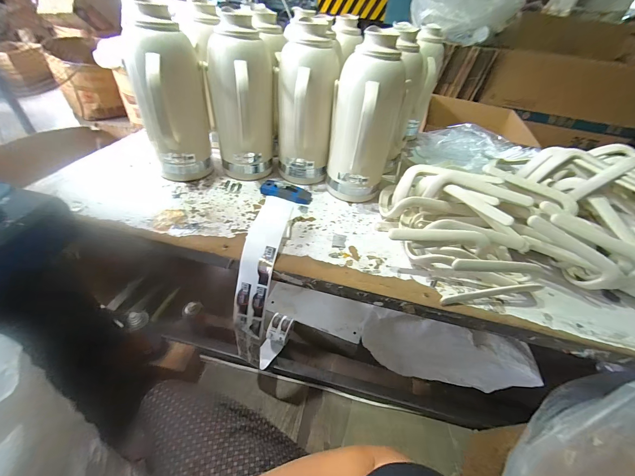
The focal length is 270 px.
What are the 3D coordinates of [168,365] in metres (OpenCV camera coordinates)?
(-0.447, 0.385, 0.808)

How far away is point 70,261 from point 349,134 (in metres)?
0.928

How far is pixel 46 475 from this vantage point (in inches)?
15.91

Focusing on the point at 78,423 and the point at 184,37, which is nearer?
the point at 78,423

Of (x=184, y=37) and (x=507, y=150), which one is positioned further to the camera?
(x=507, y=150)

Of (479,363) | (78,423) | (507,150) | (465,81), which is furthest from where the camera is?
(465,81)

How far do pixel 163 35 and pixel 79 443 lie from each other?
78.6 cm

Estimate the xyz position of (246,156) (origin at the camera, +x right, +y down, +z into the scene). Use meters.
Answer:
(-0.194, -0.225, 0.739)

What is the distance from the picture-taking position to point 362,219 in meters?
0.701

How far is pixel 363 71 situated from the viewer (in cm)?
59.9

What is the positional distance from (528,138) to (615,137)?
1.441 meters

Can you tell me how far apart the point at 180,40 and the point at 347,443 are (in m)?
1.125

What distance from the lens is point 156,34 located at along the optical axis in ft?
1.788

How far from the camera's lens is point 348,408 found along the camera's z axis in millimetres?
858

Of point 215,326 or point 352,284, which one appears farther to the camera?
point 215,326

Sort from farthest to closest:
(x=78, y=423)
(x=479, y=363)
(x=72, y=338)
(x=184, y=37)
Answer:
(x=72, y=338), (x=479, y=363), (x=184, y=37), (x=78, y=423)

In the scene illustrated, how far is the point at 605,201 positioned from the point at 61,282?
1.400 metres

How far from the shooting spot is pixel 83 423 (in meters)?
0.490

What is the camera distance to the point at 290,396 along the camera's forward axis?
0.866 meters

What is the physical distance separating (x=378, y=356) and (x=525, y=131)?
1182 millimetres

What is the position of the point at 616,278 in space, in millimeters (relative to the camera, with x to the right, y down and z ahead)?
(556, 75, 500)

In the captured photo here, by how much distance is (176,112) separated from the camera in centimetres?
63.6

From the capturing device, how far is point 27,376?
40.9cm
